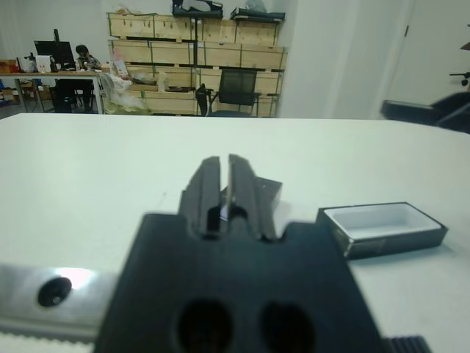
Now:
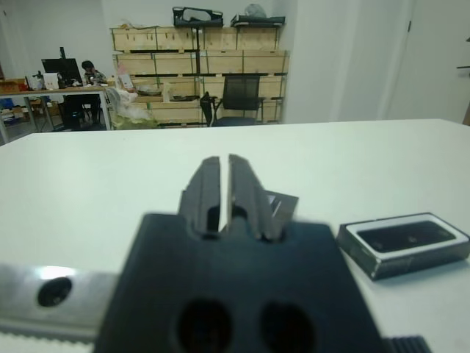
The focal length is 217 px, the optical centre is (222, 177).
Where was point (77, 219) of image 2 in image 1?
[64, 195]
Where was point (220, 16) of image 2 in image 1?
[220, 8]
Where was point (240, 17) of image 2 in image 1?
[240, 10]
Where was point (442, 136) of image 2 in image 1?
[428, 137]
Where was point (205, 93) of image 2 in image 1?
[202, 84]
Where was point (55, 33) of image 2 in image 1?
[50, 15]
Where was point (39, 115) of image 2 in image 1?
[29, 99]
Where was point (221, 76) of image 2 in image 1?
[218, 68]
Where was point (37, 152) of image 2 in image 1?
[26, 132]
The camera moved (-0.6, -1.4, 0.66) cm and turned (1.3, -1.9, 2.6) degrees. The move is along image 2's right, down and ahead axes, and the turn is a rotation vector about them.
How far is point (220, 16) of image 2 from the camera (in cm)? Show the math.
In image 1: (220, 8)
Lens distortion: small
Without the rotation = (220, 8) rotated by (-1.3, 1.9, -2.6) degrees = (220, 16)
Disparity in x = 220 − 220 = 0 px, too small to triangulate
Depth ≈ 247.7 cm
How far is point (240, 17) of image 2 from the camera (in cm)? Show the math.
In image 1: (240, 10)
Lens distortion: small
Without the rotation = (240, 10) rotated by (-1.3, 1.9, -2.6) degrees = (240, 16)
Disparity in y = 16 − 17 = -1 px, too small to triangulate
Depth ≈ 242.8 cm
